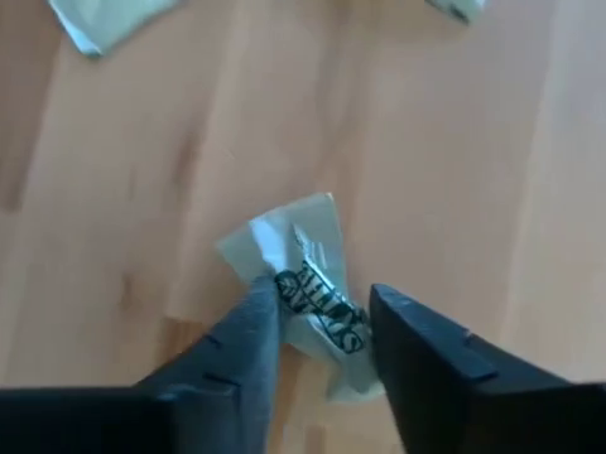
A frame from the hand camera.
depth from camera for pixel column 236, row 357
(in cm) That's 6.7 cm.
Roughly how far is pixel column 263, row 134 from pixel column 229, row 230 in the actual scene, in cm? About 2.6 cm, straight-line.
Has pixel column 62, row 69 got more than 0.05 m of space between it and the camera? yes
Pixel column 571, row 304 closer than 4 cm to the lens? no
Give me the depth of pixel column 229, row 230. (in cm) Its depth is about 10.3 cm.
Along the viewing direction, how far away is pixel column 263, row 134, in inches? Its depth is about 4.1 in.
